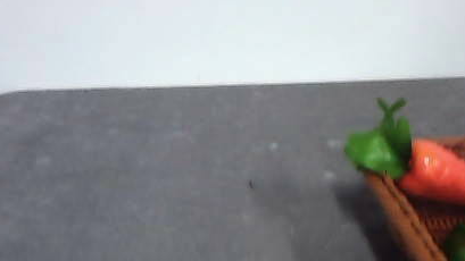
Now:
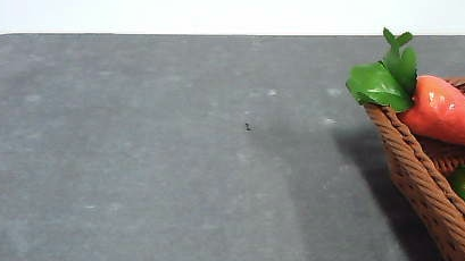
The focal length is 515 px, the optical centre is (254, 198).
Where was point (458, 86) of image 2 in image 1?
[453, 147]
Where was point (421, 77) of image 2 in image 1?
[416, 143]
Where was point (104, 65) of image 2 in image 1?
[110, 122]
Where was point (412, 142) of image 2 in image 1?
[408, 212]
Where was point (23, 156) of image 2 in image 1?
[35, 223]
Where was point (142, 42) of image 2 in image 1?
[147, 96]
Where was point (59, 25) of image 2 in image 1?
[67, 82]
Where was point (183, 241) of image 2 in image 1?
out of view
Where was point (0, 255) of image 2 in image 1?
out of view
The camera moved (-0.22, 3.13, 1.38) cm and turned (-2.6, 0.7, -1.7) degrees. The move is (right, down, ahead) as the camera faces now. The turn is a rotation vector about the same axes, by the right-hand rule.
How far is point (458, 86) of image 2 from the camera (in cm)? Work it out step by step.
In image 1: (453, 147)
Lens distortion: small
Corrected for the turn = (453, 147) rotated by (2.6, -0.7, 1.7) degrees = (449, 129)
Parallax in y = 129 - 86 = 43 px
Pixels from centre = 129 - 198 = -69 px
Depth = (focal length * move down - pixels from centre * move ahead) / parallax = (515 * 3.13 - (-69) * 1.38) / 43 = (1611.95 - (-95.22)) / 43 = 1707.17 / 43 = 39.7 cm
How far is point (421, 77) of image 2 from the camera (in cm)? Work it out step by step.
In image 1: (416, 143)
Lens distortion: small
Corrected for the turn = (416, 143) rotated by (2.6, -0.7, 1.7) degrees = (412, 124)
Parallax in y = 124 - 77 = 47 px
Pixels from centre = 124 - 198 = -74 px
Depth = (focal length * move down - pixels from centre * move ahead) / parallax = (515 * 3.13 - (-74) * 1.38) / 47 = (1611.95 - (-102.12)) / 47 = 1714.07 / 47 = 36.5 cm
